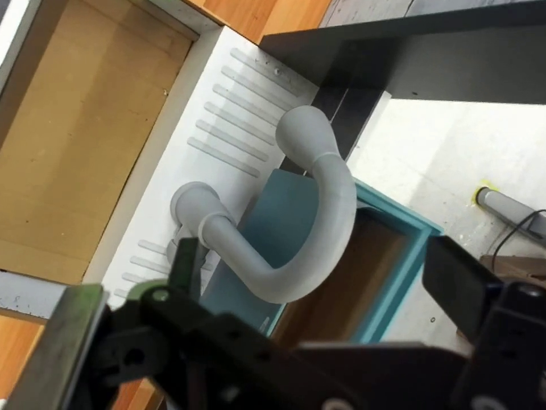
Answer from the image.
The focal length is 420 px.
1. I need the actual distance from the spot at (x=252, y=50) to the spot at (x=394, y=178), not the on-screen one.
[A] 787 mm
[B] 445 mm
[A]
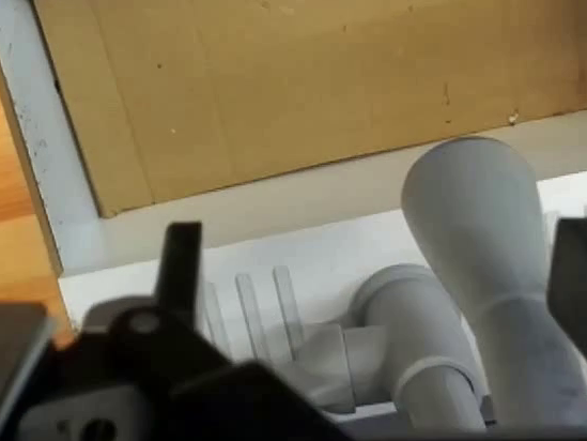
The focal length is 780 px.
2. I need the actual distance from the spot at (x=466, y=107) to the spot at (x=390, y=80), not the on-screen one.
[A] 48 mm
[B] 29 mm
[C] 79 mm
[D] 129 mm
[A]
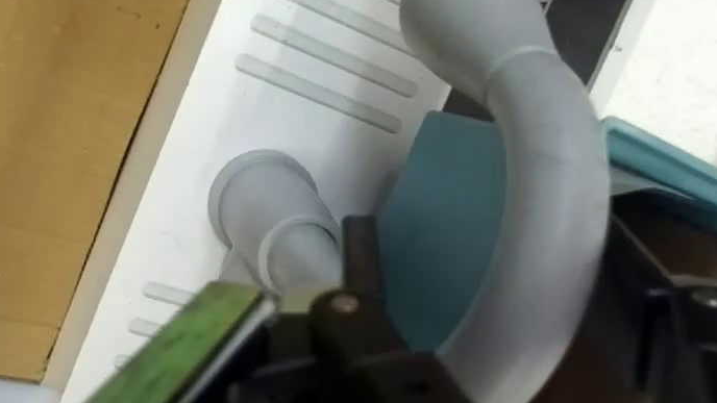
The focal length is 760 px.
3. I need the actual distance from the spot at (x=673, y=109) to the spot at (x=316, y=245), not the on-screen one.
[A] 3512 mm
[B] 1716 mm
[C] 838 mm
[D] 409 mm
[C]
